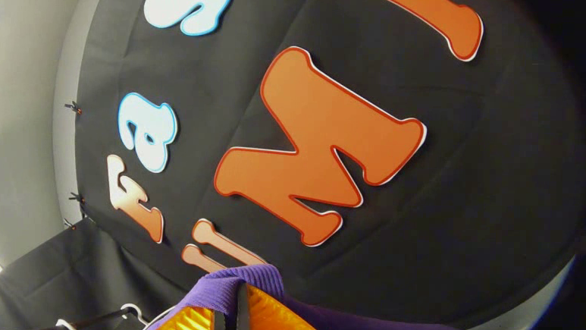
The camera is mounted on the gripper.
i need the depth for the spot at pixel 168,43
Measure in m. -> 0.446 m
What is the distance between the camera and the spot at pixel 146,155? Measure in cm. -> 56.7 cm
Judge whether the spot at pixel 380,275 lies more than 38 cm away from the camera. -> Yep
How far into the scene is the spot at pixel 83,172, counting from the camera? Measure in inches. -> 26.7 in
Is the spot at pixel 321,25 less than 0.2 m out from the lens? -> Nope
